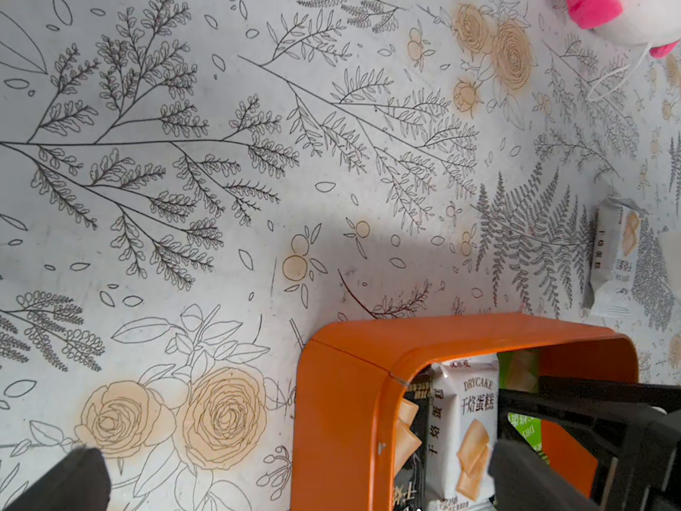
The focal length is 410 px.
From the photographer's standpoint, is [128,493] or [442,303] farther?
[442,303]

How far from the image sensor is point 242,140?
0.554ft

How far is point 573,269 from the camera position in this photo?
0.330 meters

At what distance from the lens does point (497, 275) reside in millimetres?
276

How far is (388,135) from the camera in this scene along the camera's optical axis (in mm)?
217

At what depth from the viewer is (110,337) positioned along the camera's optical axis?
142 millimetres

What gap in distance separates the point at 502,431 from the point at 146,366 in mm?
178

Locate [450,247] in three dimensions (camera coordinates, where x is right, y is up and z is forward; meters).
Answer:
(0.061, 0.005, 0.248)

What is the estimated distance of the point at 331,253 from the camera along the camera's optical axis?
0.199 meters

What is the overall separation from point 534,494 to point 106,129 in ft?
0.506

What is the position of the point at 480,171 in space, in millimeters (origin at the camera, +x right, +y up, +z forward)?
(83, 49, 263)

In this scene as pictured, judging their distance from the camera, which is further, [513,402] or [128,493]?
[513,402]

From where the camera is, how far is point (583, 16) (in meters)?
0.282

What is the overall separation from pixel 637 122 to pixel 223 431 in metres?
0.408

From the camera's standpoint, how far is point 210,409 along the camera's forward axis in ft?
0.546

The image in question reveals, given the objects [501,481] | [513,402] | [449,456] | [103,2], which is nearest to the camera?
[501,481]

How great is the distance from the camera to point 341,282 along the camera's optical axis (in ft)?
0.667

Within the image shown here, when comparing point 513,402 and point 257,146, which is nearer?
point 257,146

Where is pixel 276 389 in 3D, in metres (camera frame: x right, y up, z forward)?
(-0.029, -0.054, 0.185)

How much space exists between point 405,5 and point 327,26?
55 millimetres

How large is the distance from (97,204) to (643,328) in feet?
1.454

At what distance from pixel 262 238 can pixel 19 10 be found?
11.3 cm

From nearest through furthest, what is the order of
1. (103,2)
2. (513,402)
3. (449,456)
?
(103,2) < (449,456) < (513,402)
